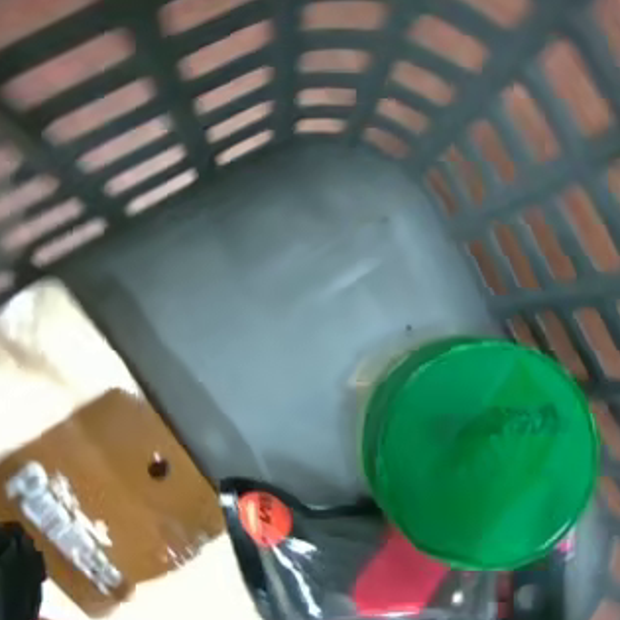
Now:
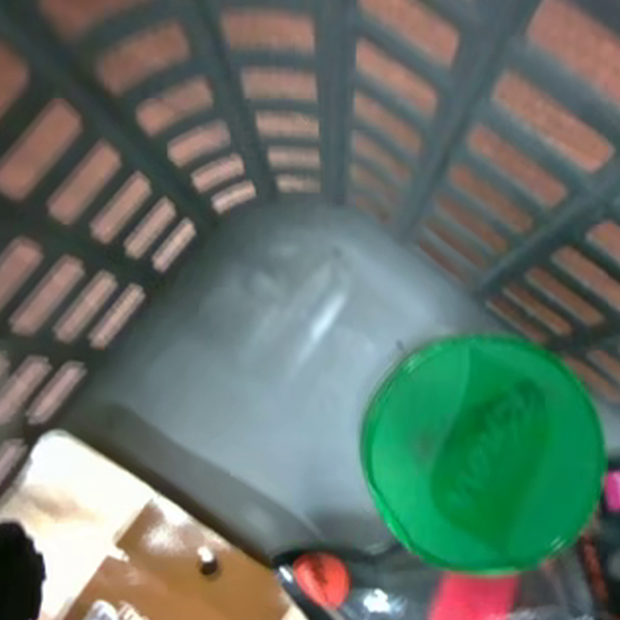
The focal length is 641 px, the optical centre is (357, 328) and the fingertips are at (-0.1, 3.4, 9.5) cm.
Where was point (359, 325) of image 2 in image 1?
[379, 294]
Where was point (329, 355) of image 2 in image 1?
[341, 310]
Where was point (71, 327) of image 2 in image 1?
[119, 184]
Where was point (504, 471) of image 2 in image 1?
[502, 476]
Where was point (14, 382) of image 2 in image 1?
[42, 215]
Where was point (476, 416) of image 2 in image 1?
[495, 419]
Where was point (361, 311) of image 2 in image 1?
[386, 282]
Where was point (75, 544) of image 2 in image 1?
[34, 398]
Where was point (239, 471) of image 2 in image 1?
[210, 387]
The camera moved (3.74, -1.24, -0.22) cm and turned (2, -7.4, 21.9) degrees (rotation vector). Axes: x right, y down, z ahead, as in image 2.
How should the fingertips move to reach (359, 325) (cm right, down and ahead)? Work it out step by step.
Same point in image 1: (379, 294)
Lens distortion: small
Corrected for the turn = (379, 294) rotated by (-2, 7.4, -21.9) degrees = (450, 294)
Parallax in x = 450 - 359 = 91 px
Pixels from centre = 450 - 357 = 93 px
Depth = (focal length × move right - pixels from centre × move ahead) / parallax = (641 × 3.74 - 93 × (-0.22)) / 91 = (2397.34 - (-20.46)) / 91 = 2417.8 / 91 = 26.6 cm
Right of the camera = (x - centre x) × depth / focal length = (359 - 357) × 26.6 / 641 = 0.1 cm
Down from the camera = (y - centre y) × depth / focal length = (325 - 328) × 26.6 / 641 = -0.1 cm
Offset = (right, down, depth) - fingertips = (0.1, -0.1, 26.6) - (-0.1, 3.4, 9.5) = (0.2, -3.5, 17.1) cm
Would the fingertips close on that exact spot? no
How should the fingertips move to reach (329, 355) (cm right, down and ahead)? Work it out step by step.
Same point in image 1: (341, 310)
Lens distortion: small
Corrected for the turn = (341, 310) rotated by (-2, 7.4, -21.9) degrees = (421, 323)
Parallax in x = 421 - 329 = 92 px
Pixels from centre = 421 - 357 = 64 px
Depth = (focal length × move right - pixels from centre × move ahead) / parallax = (641 × 3.74 - 64 × (-0.22)) / 92 = (2397.34 - (-14.08)) / 92 = 2411.42 / 92 = 26.2 cm
Right of the camera = (x - centre x) × depth / focal length = (329 - 357) × 26.2 / 641 = -1.1 cm
Down from the camera = (y - centre y) × depth / focal length = (355 - 328) × 26.2 / 641 = 1.1 cm
Offset = (right, down, depth) - fingertips = (-1.1, 1.1, 26.2) - (-0.1, 3.4, 9.5) = (-1.0, -2.3, 16.7) cm
Would the fingertips close on that exact spot? no
